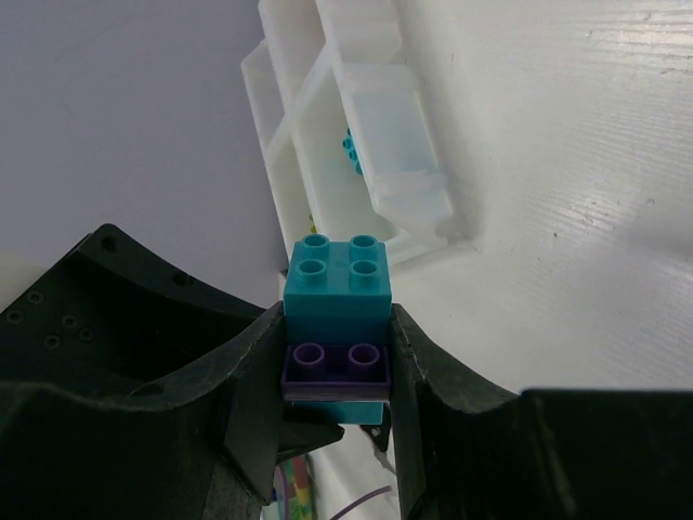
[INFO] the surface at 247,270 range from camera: 79.8 centimeters.
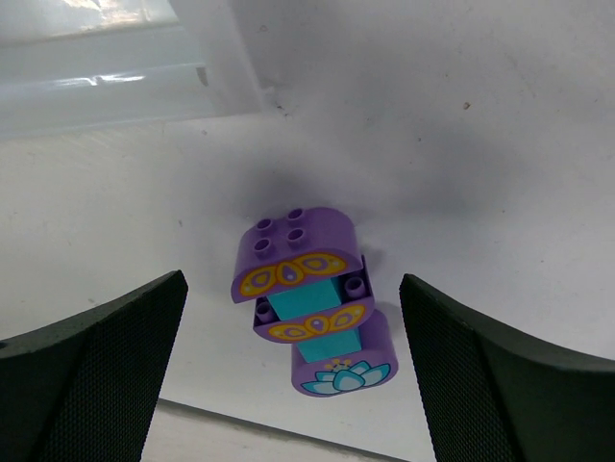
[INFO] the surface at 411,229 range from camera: 19.3 centimeters.
